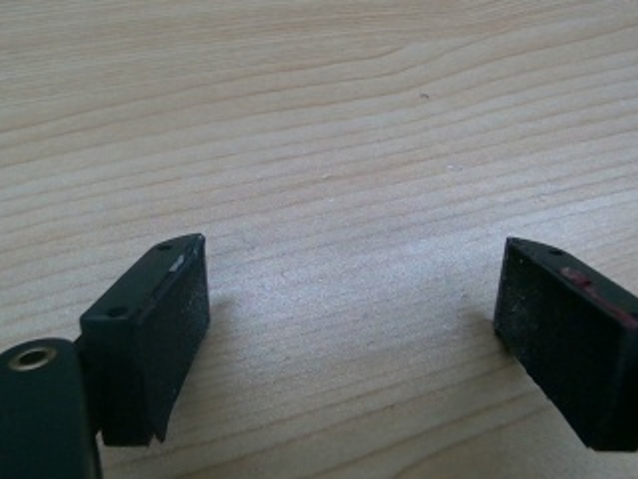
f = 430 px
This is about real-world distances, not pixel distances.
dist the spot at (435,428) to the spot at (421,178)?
Roughly 88 millimetres
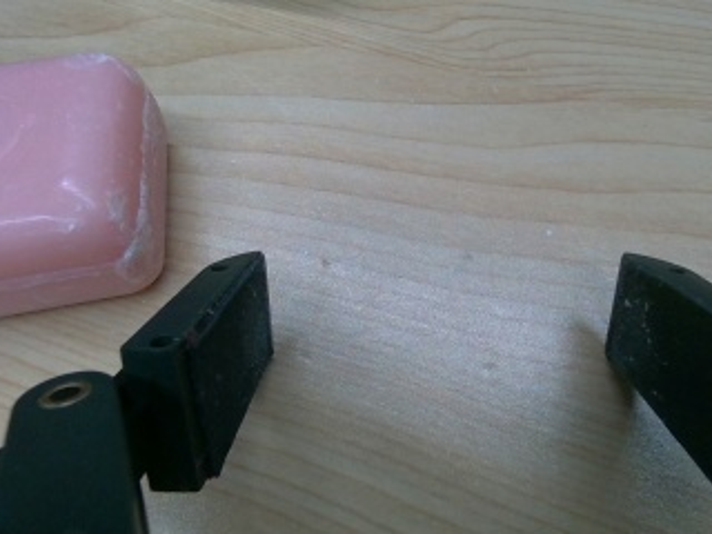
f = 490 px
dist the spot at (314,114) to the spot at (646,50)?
Roughly 105 millimetres
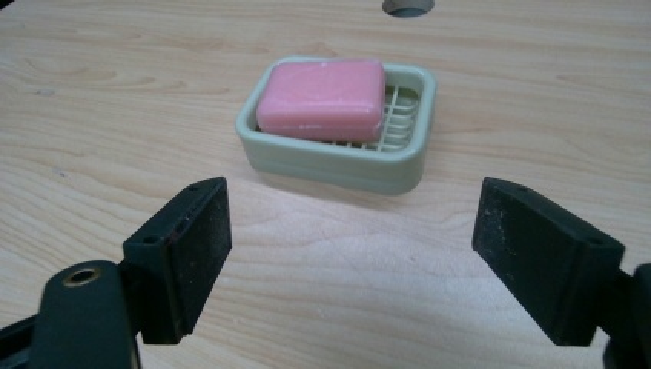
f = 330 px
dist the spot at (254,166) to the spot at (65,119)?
Roughly 204 millimetres
